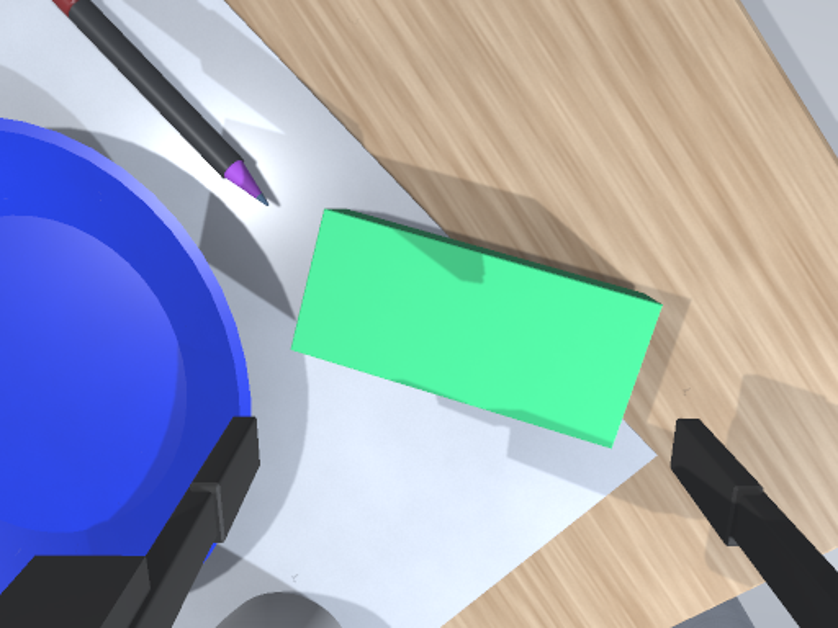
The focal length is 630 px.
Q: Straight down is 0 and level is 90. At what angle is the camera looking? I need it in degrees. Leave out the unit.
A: 12
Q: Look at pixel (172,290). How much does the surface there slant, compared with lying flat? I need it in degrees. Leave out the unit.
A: 32
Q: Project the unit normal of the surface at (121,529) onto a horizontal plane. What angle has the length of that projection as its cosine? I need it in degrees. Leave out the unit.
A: 58
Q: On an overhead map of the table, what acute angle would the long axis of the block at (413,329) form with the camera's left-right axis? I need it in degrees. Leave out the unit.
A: 15
